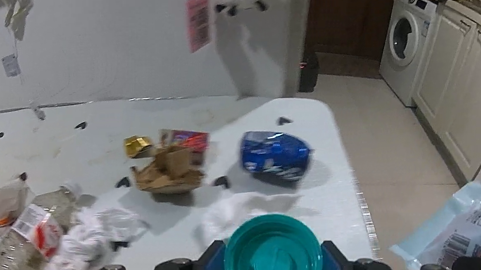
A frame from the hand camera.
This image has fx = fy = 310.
Which way does the washing machine at pixel 413,13 travel if it's shoved outward, away from the photo's middle, left or right?
Right

Which thirds line would the washing machine at pixel 413,13 have to cross the centre of the frame to reach: left or right?
Left

